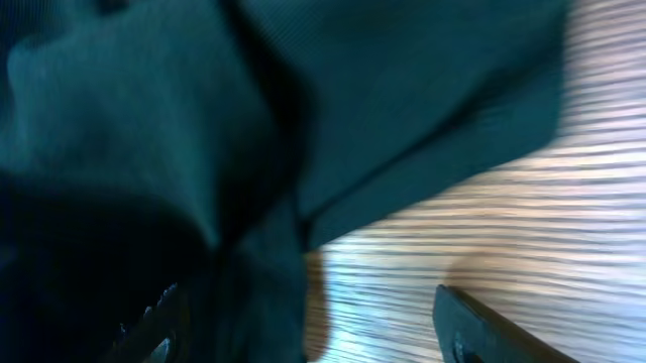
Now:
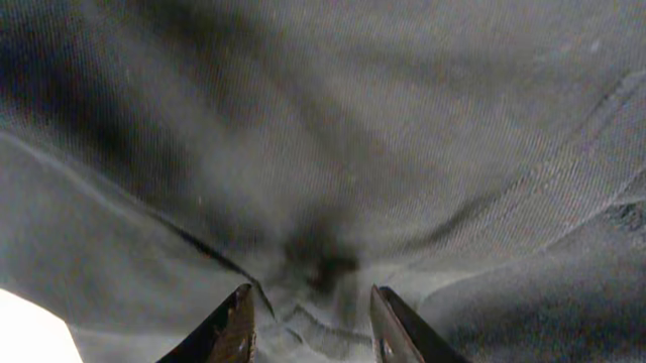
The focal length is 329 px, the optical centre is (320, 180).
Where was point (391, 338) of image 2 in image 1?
on the gripper
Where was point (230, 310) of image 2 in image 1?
on the gripper
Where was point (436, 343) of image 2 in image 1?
on the gripper
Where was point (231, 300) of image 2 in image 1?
on the gripper
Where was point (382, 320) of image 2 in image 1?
on the gripper
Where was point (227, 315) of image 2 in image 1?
on the gripper
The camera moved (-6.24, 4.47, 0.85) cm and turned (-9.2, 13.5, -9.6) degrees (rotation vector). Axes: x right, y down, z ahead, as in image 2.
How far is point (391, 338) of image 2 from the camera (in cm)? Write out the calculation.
In image 1: it moves with the camera, so can't triangulate
Depth ~ 7.5 cm
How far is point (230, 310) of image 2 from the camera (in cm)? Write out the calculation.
In image 1: it moves with the camera, so can't triangulate
Depth ~ 7.3 cm
